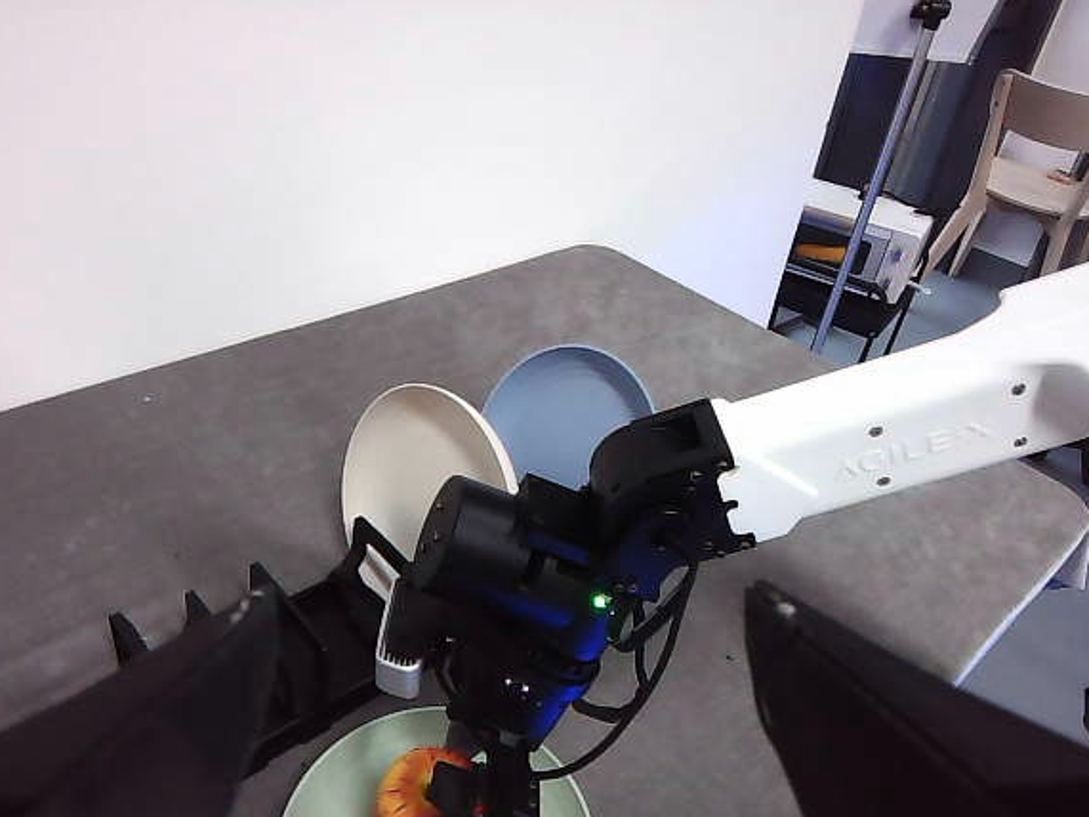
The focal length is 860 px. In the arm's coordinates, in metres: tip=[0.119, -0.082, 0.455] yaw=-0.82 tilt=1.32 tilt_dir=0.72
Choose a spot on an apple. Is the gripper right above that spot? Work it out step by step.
Apple: pixel (416, 812)
Spot straight below the gripper: below the picture
Error right in the picture ~ -0.017 m
Error up in the picture ~ 0.200 m
Picture right, in the arm's axes = (cos(yaw), sin(yaw)) = (cos(-0.82), sin(-0.82)) = (0.682, -0.731)
Picture up, in the arm's axes = (-sin(yaw), cos(yaw)) = (0.731, 0.682)
Move = error right * picture right + error up * picture up = -0.017 * (0.682, -0.731) + 0.200 * (0.731, 0.682) = (0.135, 0.149) m
New position = tip + move = (0.119, -0.082) + (0.135, 0.149) = (0.254, 0.067) m
Distance to move = sqrt(0.135**2 + 0.149**2) = 0.201 m
Lined up (within 0.02 m)? 0.201 >= 0.02, so no
